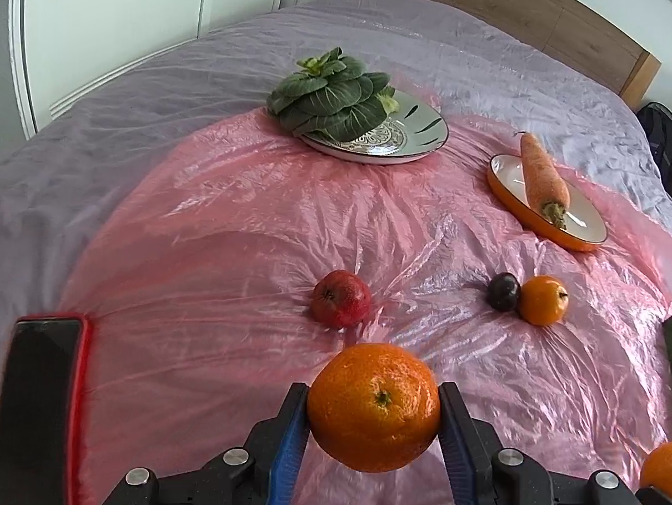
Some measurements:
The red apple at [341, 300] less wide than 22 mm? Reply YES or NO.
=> NO
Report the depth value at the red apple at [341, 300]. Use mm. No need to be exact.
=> about 186 mm
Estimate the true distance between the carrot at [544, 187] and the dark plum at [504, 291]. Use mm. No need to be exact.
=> about 165 mm
